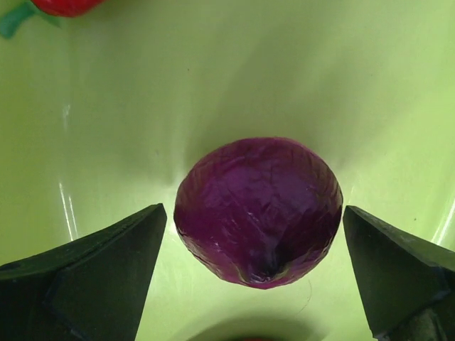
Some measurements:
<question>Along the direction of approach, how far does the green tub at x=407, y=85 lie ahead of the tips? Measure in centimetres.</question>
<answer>roughly 5.4 cm</answer>
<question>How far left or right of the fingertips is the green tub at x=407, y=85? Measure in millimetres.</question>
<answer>right by 79 mm</answer>
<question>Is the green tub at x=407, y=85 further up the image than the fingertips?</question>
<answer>yes</answer>
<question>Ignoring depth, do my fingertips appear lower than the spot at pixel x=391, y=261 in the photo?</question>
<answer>no</answer>
